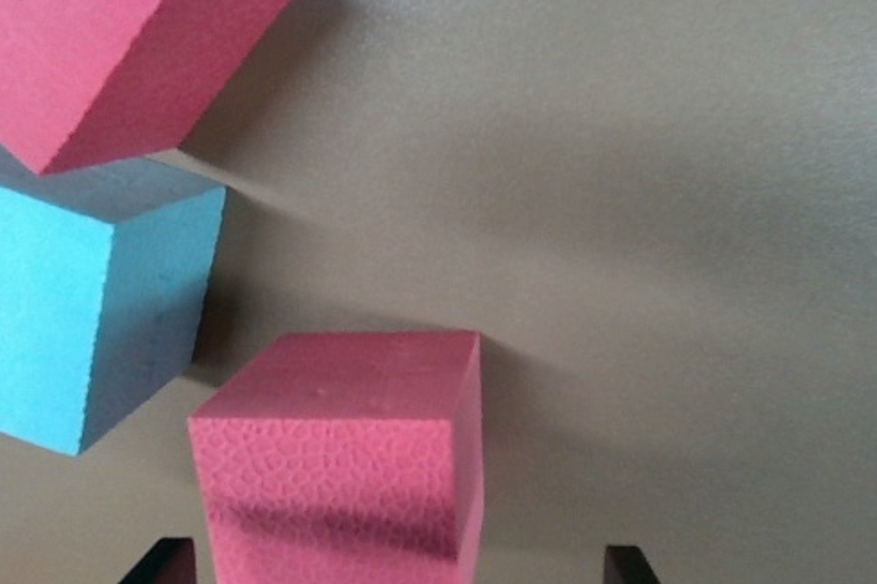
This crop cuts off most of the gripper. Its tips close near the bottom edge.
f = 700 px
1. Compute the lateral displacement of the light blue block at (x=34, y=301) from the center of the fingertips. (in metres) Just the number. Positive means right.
-0.078
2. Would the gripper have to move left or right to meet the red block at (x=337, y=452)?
left
